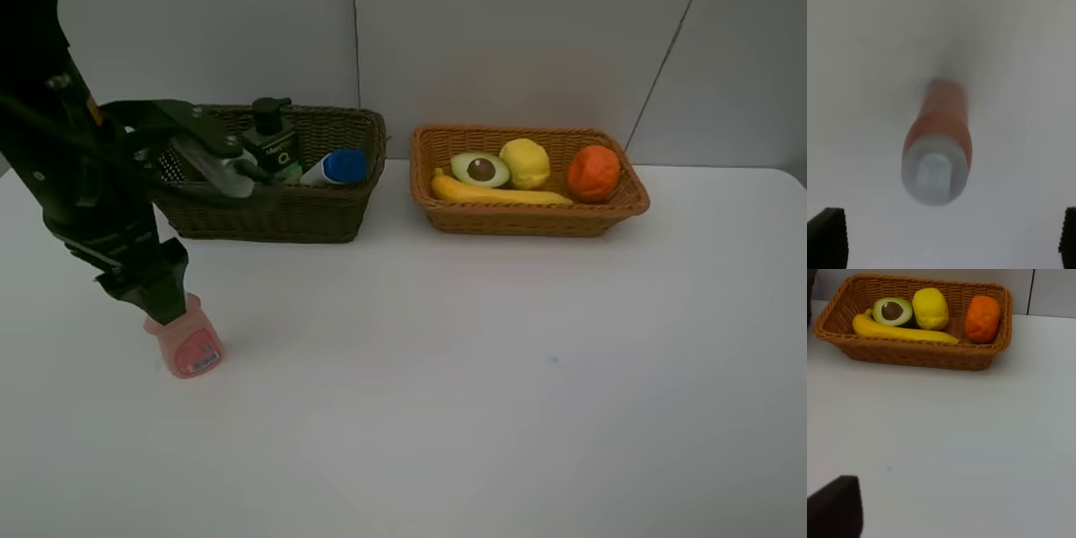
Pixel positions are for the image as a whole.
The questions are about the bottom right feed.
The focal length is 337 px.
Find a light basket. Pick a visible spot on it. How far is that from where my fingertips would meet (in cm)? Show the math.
Where the fingertips would meet: at (999, 492), depth ~ 12.0 cm
Light basket: at (914, 356), depth ~ 52.7 cm
Forward = object depth - fingertip depth = 52.7 - 12.0 = 40.7 cm
Right of the fingertips ~ -11.6 cm
Down from the fingertips ~ -10.7 cm
Distance = sqrt(forward**2 + right**2 + down**2) = sqrt(40.7**2 + (-11.6)**2 + (-10.7)**2) = 43.7 cm
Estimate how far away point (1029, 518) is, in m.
0.390
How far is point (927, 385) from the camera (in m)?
0.531
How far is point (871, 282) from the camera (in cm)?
61.2
